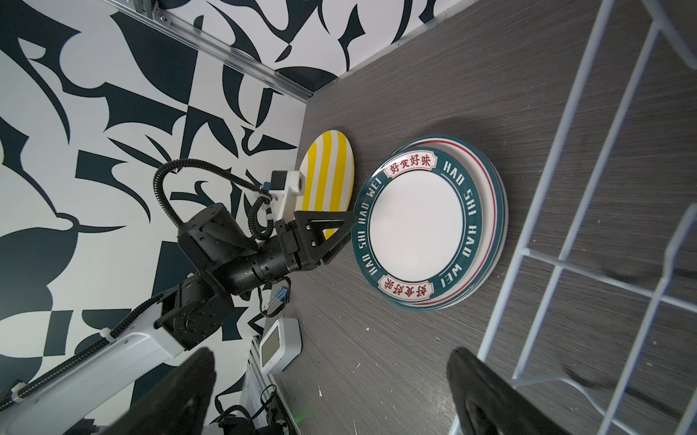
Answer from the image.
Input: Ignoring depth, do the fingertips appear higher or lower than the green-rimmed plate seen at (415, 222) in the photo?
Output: Lower
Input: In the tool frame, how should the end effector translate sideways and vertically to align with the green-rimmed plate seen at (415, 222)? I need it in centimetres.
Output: 9.4cm to the right, then 5.4cm down
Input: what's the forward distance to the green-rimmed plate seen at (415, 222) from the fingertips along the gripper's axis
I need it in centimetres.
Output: About 21.6cm
